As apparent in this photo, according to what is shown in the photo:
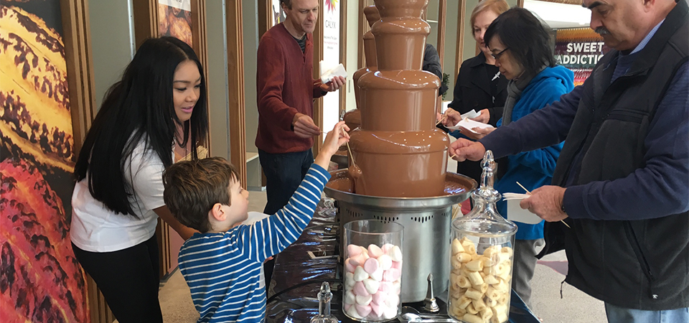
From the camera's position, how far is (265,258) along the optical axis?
1191 millimetres

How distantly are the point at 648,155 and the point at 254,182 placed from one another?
4.42 metres

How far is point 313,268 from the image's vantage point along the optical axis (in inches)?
56.2

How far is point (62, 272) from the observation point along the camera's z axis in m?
1.86

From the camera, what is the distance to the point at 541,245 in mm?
1939

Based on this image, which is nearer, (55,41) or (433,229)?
(433,229)

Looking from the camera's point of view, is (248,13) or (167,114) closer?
(167,114)

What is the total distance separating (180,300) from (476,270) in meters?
2.20

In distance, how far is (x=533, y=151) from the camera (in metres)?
1.79

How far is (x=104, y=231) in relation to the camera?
1.47 metres

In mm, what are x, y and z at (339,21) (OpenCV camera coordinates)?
(-67, -1736, 5770)

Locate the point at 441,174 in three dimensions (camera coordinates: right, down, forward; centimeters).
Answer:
(26, 4, 124)

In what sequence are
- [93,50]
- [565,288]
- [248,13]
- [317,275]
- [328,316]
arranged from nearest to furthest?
[328,316]
[317,275]
[93,50]
[565,288]
[248,13]

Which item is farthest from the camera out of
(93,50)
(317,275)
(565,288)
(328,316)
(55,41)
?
(565,288)

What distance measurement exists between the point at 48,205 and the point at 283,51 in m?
1.26

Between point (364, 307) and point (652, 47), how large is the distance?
92 cm

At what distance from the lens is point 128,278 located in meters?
1.51

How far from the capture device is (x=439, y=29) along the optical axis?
6449 mm

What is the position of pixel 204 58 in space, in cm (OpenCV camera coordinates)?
(-94, -69, 312)

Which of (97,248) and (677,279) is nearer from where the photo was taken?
(677,279)

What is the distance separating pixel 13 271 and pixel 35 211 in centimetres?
22

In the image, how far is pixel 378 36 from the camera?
122 centimetres

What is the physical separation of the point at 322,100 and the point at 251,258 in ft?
14.5
